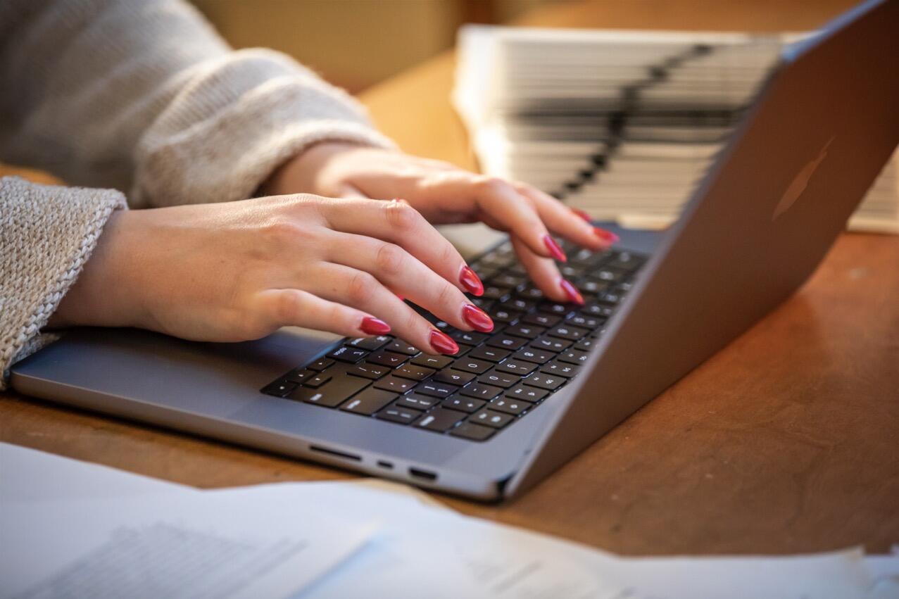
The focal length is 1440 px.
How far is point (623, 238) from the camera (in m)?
0.838
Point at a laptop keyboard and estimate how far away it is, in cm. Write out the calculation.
Location: (480, 360)
Endpoints: (265, 392), (645, 260)
Apparent size = sqrt((645 - 265)**2 + (392 - 260)**2) = 402 px
Physical size ~ 18.2 cm
Distance = focal length * physical size / apparent size = 1440 * 18.2 / 402 = 65.2 cm
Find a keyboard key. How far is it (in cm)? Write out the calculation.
Location: (331, 391)
Endpoints: (291, 398), (369, 383)
Apparent size = sqrt((369 - 291)**2 + (398 - 383)**2) = 79 px
Physical size ~ 3.4 cm
Distance = focal length * physical size / apparent size = 1440 * 3.4 / 79 = 62.0 cm
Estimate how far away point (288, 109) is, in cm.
86.4
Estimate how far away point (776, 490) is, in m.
0.575
